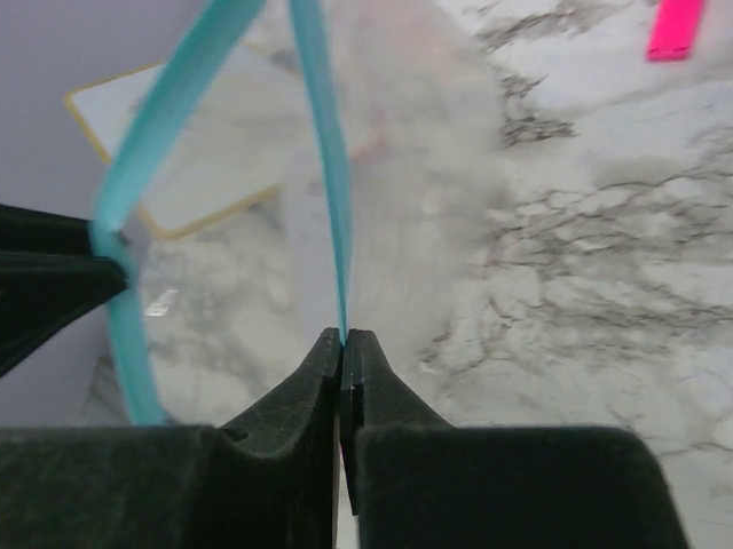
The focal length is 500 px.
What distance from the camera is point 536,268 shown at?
0.358 metres

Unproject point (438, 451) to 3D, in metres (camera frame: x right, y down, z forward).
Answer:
(0.005, 0.012, 0.033)

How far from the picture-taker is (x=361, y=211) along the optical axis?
47.0 cm

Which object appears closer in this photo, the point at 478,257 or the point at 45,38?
the point at 478,257

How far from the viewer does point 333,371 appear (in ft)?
0.352

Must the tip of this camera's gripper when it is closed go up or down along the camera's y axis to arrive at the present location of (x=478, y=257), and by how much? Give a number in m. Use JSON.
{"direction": "up", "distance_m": 0.032}

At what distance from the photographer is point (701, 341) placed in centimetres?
28.9

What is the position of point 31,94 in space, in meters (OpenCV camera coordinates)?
(-0.404, -0.218, 0.597)

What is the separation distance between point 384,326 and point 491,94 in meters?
0.213

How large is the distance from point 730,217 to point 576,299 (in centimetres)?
10.0

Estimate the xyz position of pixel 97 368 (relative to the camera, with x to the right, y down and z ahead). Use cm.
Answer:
(-40.0, 14.1, 73.7)

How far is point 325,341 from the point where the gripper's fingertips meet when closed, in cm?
2.0

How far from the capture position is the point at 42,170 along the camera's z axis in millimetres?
623

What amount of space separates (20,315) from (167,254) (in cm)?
52.3

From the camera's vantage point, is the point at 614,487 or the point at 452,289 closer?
the point at 614,487

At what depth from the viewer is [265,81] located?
1.700 feet

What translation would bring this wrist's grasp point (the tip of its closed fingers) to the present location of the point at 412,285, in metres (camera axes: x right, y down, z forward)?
(0.045, -0.010, 0.271)

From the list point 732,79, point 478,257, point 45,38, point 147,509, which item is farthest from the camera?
point 45,38

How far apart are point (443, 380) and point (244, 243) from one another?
295mm

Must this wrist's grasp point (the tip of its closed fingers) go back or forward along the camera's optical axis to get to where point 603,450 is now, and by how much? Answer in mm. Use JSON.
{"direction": "back", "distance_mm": 116}

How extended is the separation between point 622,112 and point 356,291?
25.4 centimetres

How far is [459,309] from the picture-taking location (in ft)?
1.276

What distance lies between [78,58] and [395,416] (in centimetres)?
72.1

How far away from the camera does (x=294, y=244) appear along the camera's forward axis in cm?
51.7

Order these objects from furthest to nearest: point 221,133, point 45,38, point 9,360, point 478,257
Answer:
1. point 45,38
2. point 221,133
3. point 478,257
4. point 9,360

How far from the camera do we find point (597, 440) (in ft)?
0.110
